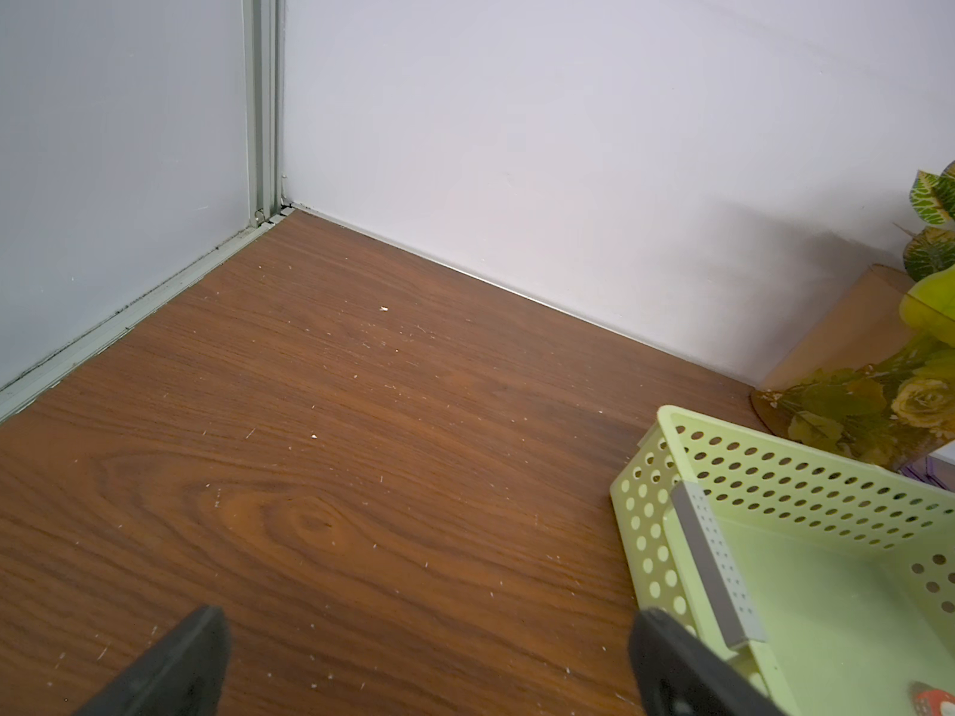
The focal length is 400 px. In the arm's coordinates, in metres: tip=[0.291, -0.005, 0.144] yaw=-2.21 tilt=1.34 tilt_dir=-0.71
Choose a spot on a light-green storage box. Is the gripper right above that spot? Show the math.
Light-green storage box: at (826, 568)
Where the gripper would land: below the picture
Offset right in the picture ≈ 0.387 m
Offset up in the picture ≈ 0.125 m
Picture right, in the arm's axes = (cos(yaw), sin(yaw)) = (cos(-2.21), sin(-2.21)) = (-0.597, -0.803)
Picture up, in the arm's axes = (-sin(yaw), cos(yaw)) = (0.803, -0.597)
Move = offset right × picture right + offset up × picture up = 0.387 × (-0.597, -0.803) + 0.125 × (0.803, -0.597) = (-0.131, -0.385) m
Goal = tip + move = (0.291, -0.005) + (-0.131, -0.385) = (0.160, -0.390) m
Distance to move = √((-0.131)² + (-0.385)²) = 0.407 m
Lined up (within 0.02 m)? 0.407 ≥ 0.02, so no
